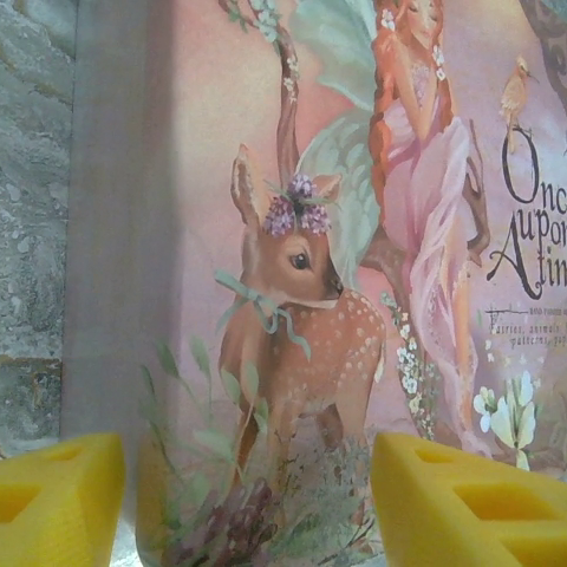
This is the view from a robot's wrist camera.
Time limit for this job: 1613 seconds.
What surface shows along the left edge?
A mottled grey, stone-like surface shows along the left edge.
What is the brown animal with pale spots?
A painted fawn
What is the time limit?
1613 seconds
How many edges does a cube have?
A cube has 12 edges.
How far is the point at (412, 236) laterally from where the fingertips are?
right by 43 mm
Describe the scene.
Yellow gripper fingers reach toward a pastel fairy-tale illustration. It shows a spotted fawn with purple flowers on its head and a teal bow, beside a red-haired fairy in a pink dress. A small bird perches above the dark lettering on the right.
